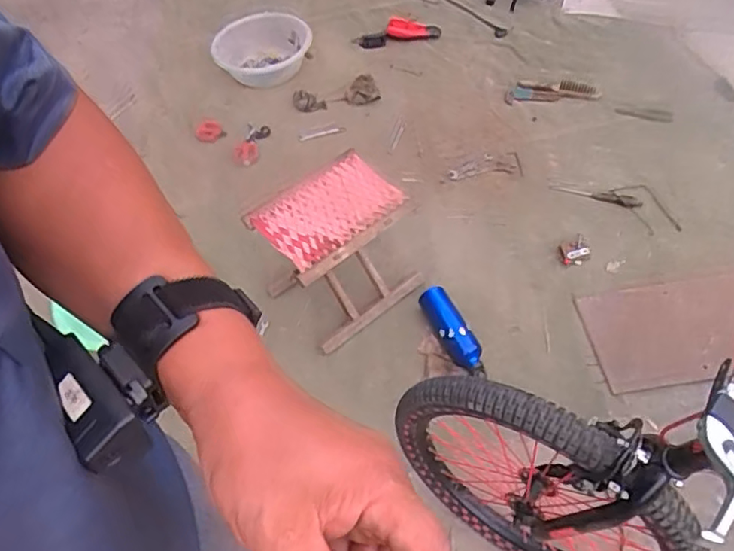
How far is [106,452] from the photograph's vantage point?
272 mm

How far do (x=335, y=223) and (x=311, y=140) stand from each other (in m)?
0.726

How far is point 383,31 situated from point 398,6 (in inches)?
7.62

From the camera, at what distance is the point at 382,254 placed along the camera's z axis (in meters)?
1.525

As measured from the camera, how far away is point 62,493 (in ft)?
0.872

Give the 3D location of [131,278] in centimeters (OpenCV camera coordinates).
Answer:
(-12.0, 0.2, 29.9)

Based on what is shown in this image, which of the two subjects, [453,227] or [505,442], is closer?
[505,442]

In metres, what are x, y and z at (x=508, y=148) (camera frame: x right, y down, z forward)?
(0.402, -0.359, 1.667)

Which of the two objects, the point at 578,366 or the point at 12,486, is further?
the point at 578,366

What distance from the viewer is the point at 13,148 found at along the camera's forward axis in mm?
298

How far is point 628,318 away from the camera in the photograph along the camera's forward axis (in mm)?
1328

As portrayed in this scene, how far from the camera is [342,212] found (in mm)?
1288

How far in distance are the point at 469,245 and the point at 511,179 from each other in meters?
0.230

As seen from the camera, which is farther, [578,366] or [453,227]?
[453,227]

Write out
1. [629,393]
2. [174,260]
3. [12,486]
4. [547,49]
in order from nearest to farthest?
[12,486] < [174,260] < [629,393] < [547,49]

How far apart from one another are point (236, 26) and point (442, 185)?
123.0 cm

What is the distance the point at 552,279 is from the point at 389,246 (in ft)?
1.369

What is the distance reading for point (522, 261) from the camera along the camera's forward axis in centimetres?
148.9

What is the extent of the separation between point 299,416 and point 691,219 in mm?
1472

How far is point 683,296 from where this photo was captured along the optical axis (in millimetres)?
1314

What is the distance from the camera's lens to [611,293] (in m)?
1.382

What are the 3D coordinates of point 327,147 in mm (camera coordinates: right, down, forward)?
(-128, -416, 1904)

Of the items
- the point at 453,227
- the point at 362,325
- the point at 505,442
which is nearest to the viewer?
the point at 505,442
